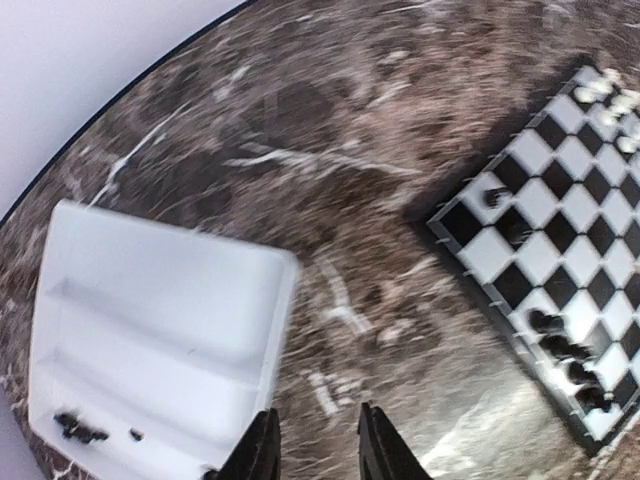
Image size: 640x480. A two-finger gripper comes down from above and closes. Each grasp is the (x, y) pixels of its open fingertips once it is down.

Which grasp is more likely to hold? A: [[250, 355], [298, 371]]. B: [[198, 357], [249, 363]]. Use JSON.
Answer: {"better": "A", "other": "misses"}

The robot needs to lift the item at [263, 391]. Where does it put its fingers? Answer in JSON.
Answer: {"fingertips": [[256, 363], [292, 369]]}

